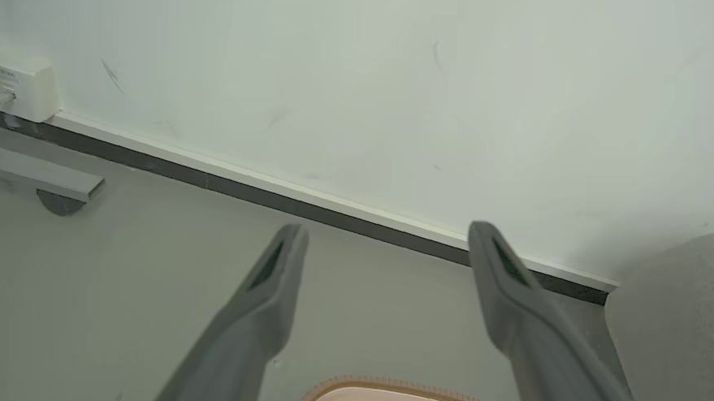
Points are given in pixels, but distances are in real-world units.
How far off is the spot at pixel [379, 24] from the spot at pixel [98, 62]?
The spot at pixel [98, 62] and the spot at pixel [379, 24] are 0.450 metres apart.
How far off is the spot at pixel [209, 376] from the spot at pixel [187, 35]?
The spot at pixel [187, 35] and the spot at pixel [209, 376] are 0.632 metres apart.
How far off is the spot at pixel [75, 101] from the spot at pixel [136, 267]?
The spot at pixel [136, 267] and the spot at pixel [75, 101] are 0.318 metres apart.
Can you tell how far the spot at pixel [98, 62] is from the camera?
The distance between the lens and the spot at pixel [98, 62] is 0.640 metres.
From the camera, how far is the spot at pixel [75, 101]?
The depth at the spot at pixel [75, 101] is 0.693 metres.
